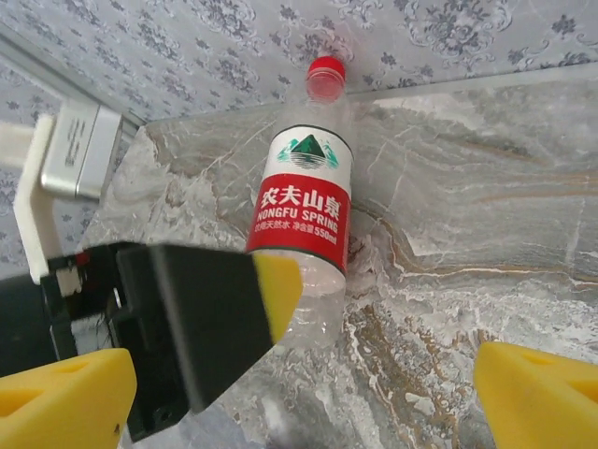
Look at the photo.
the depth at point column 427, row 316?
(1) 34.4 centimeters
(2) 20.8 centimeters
(2)
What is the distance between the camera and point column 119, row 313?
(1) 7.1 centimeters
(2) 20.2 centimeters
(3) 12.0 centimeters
(3)
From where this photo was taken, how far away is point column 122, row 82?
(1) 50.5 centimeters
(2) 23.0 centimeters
(1)
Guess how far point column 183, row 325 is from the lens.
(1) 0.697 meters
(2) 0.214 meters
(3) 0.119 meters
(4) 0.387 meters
(3)
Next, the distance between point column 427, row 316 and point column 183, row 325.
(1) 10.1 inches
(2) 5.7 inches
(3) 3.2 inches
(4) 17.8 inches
(2)
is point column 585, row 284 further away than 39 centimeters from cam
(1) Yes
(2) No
(2)
